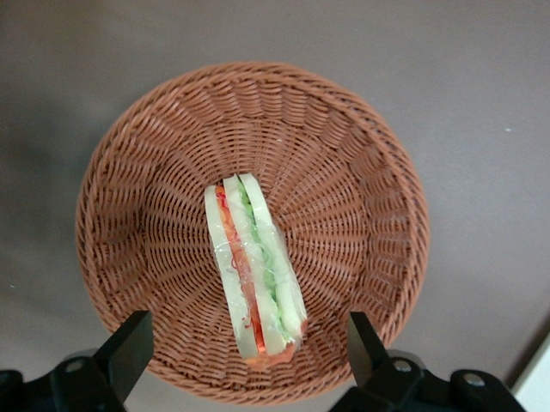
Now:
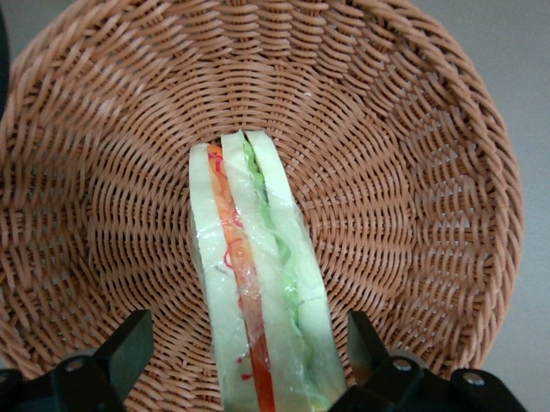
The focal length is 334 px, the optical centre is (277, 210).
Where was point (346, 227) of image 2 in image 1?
[316, 229]
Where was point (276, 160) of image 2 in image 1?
[259, 194]
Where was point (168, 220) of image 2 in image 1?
[196, 236]
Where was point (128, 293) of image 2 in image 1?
[176, 287]
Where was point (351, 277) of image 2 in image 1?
[325, 262]
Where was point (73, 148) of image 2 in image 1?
[129, 198]
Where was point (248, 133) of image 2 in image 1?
[241, 176]
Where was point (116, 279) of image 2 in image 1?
[167, 279]
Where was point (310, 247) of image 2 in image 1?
[283, 251]
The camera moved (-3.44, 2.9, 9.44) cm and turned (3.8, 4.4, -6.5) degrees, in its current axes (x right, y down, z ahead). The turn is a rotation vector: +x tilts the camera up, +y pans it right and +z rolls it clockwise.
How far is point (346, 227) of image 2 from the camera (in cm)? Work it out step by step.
Match in image 1: (316, 229)
Lens distortion: small
Without the rotation = (316, 229) rotated by (-3.8, -4.4, 6.5) degrees = (287, 254)
Disparity in x = 287 - 346 = -59 px
Pixels from centre = 287 - 277 = 10 px
Depth = (focal length * move right - pixels from centre * move ahead) / disparity = (334 * (-3.44) - 10 * 9.44) / (-59) = (-1148.96 - 94.4) / (-59) = -1243.36 / (-59) = 21.1 cm
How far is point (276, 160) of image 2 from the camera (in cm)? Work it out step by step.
Match in image 1: (259, 194)
Lens distortion: small
Without the rotation = (259, 194) rotated by (-3.8, -4.4, 6.5) degrees = (234, 213)
Disparity in y = 213 - 160 = 53 px
Pixels from centre = 213 - 210 = 3 px
Depth = (focal length * move down - pixels from centre * move ahead) / disparity = (334 * 2.9 - 3 * 9.44) / 53 = (968.6 - 28.32) / 53 = 940.28 / 53 = 17.7 cm
